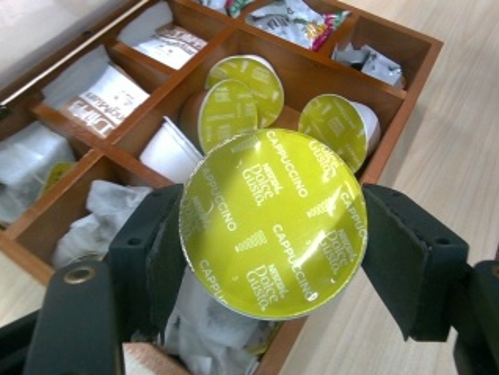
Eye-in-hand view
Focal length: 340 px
What's the z-distance of the box from the camera?
approx. 227mm

need width of the lime-green foil-topped coffee capsule near (273, 214)
approx. 47mm

Estimate how far from the lens the lime-green foil-topped coffee capsule near (273, 214) is.
approx. 86mm

